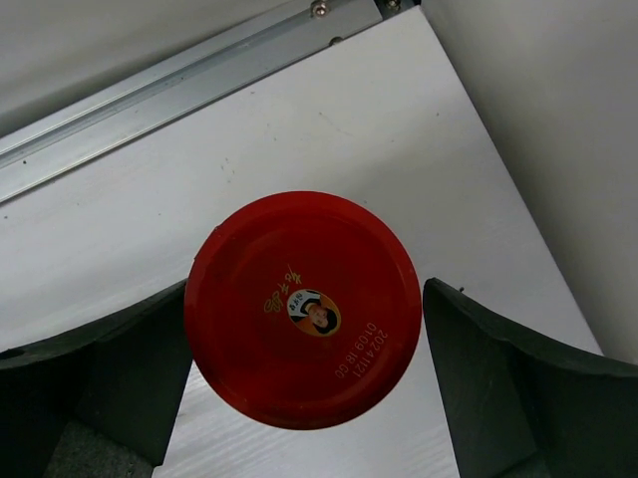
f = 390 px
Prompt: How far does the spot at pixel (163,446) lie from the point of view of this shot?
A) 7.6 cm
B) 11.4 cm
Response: B

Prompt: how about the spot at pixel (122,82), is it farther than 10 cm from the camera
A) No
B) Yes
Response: B

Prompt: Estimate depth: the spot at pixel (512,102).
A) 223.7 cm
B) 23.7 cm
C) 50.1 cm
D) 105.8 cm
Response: B

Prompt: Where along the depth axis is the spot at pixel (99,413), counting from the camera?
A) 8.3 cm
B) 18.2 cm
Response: A

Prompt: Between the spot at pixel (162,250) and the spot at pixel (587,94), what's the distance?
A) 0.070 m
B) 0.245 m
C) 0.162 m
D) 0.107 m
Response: B

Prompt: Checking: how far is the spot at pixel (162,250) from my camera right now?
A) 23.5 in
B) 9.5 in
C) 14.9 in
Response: B

